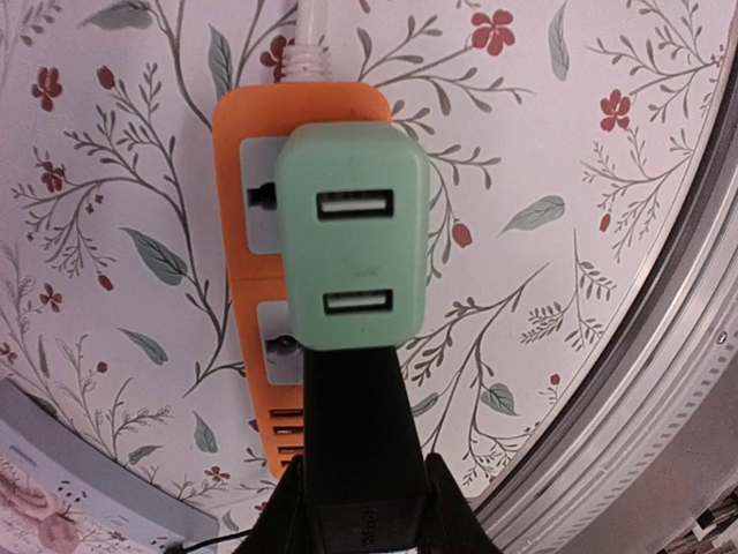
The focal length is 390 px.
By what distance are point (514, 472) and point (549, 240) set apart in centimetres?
17.1

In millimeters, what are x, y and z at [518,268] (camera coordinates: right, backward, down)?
(64, -158, -1)

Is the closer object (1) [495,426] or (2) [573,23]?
(2) [573,23]

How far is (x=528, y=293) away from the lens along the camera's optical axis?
0.537 ft

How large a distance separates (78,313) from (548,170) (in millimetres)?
211

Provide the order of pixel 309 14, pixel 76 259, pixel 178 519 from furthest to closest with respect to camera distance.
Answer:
1. pixel 178 519
2. pixel 76 259
3. pixel 309 14

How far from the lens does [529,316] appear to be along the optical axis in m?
0.169

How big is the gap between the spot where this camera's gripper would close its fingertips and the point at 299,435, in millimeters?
60

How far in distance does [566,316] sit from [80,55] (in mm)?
236

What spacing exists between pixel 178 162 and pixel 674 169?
21.6 centimetres

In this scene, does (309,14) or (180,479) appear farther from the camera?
(180,479)

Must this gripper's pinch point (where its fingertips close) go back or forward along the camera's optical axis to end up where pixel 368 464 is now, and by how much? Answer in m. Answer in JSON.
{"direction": "back", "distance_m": 0.017}

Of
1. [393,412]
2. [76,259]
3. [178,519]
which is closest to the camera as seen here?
[393,412]

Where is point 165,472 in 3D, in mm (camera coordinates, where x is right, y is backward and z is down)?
(-121, -195, 121)

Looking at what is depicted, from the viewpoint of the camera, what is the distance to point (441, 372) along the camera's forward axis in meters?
0.177

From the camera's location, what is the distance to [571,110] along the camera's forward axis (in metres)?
0.131

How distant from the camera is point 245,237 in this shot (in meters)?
0.109

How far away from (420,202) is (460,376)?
0.446 ft

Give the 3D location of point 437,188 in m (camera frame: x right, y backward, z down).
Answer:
(0.026, -0.140, -0.030)

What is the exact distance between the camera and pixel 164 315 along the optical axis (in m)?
0.151

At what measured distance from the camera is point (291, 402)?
5.38 inches

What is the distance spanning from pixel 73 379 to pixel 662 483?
0.495 m

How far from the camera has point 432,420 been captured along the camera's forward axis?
0.624 ft

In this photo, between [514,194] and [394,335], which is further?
[514,194]

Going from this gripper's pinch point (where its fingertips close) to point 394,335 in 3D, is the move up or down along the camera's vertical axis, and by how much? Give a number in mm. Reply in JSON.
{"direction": "up", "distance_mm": 41}

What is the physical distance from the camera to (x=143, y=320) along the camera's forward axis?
0.496 ft

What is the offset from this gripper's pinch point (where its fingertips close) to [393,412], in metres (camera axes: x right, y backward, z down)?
(0.006, 0.007, -0.020)
